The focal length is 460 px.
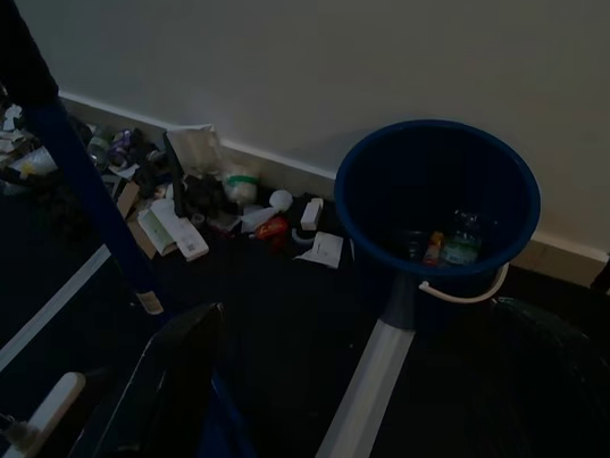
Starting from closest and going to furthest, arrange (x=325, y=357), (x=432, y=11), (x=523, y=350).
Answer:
(x=523, y=350)
(x=432, y=11)
(x=325, y=357)

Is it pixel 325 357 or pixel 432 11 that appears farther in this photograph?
pixel 325 357

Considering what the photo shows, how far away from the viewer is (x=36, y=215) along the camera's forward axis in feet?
2.998

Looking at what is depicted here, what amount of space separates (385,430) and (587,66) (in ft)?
1.743

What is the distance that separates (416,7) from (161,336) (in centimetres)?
57.4

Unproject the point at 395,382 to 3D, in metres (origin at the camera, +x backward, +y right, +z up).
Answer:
(-0.682, 0.136, -0.230)

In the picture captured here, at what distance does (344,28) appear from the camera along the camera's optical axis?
618 millimetres

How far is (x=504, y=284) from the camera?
76.4 centimetres

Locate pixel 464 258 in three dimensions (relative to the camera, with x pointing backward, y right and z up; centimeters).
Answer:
(-66.9, 23.3, -4.4)

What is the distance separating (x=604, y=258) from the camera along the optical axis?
0.692 metres

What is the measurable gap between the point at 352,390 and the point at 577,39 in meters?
0.538

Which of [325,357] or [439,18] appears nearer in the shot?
[439,18]

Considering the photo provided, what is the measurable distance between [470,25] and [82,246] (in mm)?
741

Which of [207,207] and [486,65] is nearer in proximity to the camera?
[486,65]

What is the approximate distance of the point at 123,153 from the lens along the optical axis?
957mm

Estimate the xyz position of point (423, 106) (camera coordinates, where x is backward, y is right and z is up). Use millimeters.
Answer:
(-655, 169, 175)

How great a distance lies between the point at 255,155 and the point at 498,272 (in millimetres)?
487

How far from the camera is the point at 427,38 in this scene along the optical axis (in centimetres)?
57.8

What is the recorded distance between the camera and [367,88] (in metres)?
0.672

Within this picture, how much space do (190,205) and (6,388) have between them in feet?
1.339

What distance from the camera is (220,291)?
78.9 cm

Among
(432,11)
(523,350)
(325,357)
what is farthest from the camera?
(325,357)

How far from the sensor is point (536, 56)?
537 millimetres
